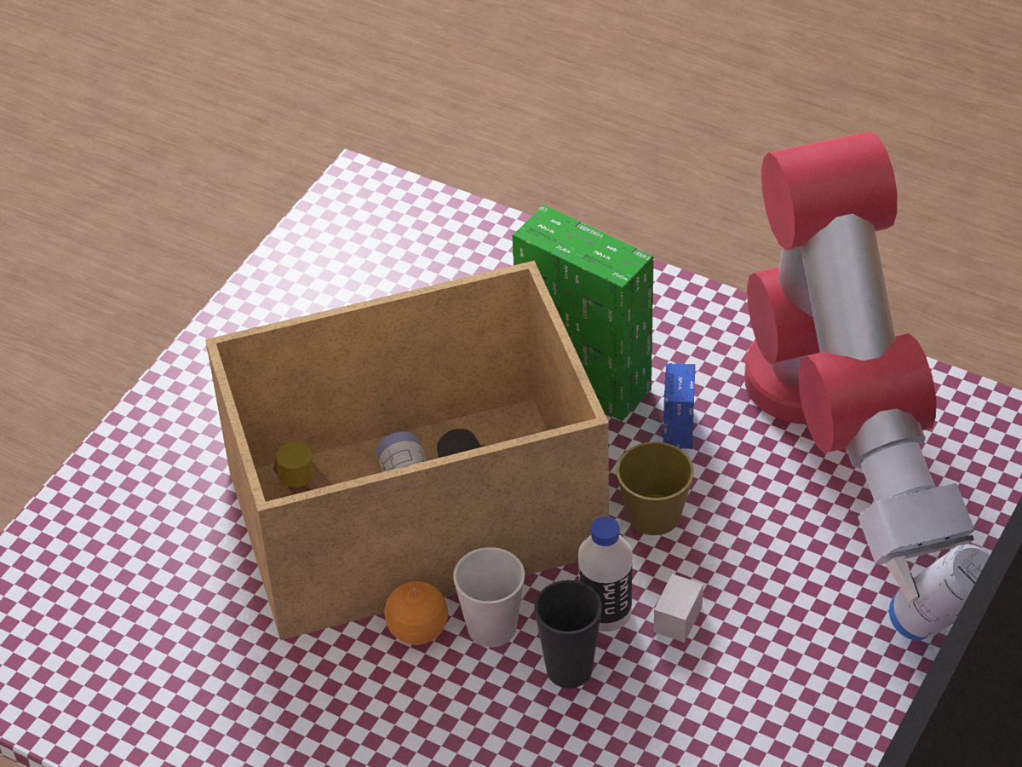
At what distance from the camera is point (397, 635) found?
2.53 meters

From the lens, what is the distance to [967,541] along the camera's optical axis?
2.49 m

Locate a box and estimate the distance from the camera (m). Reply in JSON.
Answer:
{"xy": [596, 302], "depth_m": 2.655}

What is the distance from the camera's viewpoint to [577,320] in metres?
2.70

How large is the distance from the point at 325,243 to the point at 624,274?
1.724 feet

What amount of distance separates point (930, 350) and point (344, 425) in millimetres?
1686

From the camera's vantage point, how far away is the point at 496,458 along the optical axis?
2.46 m

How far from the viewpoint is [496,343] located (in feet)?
8.89

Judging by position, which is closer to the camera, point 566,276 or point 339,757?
point 339,757

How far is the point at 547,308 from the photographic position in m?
2.60

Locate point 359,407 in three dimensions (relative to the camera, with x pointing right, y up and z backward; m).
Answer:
(-0.175, -0.028, -2.717)

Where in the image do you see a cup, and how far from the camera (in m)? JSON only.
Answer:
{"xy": [654, 486], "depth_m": 2.682}

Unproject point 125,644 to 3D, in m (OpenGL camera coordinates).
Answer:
(-0.423, -0.286, -2.572)

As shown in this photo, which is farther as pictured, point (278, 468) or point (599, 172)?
point (599, 172)

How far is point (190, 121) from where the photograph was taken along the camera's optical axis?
15.151ft

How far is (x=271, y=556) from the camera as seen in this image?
8.088 ft

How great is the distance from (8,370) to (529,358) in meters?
1.69

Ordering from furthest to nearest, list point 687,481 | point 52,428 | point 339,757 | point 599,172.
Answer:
point 599,172 > point 52,428 > point 687,481 > point 339,757

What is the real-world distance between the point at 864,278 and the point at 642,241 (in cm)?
184.9
